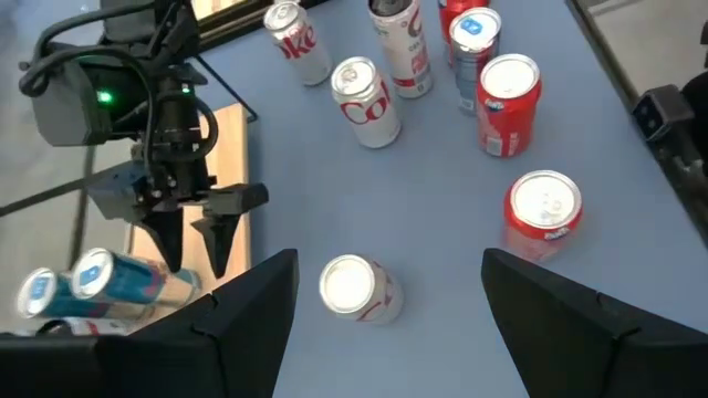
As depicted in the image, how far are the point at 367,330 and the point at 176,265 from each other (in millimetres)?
228

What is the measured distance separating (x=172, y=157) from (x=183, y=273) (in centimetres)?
19.4

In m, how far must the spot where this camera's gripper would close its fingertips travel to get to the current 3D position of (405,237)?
0.343

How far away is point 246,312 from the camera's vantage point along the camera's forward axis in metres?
0.069

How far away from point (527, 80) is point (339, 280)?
268 millimetres

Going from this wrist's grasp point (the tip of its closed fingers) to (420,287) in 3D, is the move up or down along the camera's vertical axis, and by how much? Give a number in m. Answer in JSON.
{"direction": "down", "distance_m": 0.082}

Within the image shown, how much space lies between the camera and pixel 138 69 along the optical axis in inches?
11.14

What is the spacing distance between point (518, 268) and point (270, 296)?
0.197ft

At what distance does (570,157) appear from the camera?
42.4 centimetres

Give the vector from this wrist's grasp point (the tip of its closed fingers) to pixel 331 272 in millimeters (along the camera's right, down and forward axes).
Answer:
(-34, 45, 218)

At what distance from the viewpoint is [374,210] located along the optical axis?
47.5 cm

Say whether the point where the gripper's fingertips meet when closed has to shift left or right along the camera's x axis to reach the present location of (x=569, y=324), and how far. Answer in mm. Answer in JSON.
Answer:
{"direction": "right", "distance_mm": 31}

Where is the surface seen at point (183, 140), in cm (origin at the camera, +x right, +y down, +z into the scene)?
(-16.5, -5.8, 33.6)

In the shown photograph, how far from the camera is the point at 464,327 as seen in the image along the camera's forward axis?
0.390 meters

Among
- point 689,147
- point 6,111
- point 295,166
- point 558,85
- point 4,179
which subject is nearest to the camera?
point 689,147

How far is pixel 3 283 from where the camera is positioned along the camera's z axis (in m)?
1.718

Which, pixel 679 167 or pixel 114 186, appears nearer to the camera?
pixel 114 186

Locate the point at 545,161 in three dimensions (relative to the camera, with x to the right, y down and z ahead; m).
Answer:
(0.228, -0.049, 0.430)

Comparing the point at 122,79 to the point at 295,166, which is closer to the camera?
the point at 122,79

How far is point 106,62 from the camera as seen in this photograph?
0.901 feet

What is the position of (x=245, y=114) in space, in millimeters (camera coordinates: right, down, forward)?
(-179, -140, 568)

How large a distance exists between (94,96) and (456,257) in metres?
0.378

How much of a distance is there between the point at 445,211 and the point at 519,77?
0.563ft

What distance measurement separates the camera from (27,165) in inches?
80.81

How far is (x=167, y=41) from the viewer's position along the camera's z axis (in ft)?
1.033

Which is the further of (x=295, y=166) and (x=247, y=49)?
(x=247, y=49)

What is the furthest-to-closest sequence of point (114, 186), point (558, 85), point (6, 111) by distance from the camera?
point (6, 111) > point (558, 85) > point (114, 186)
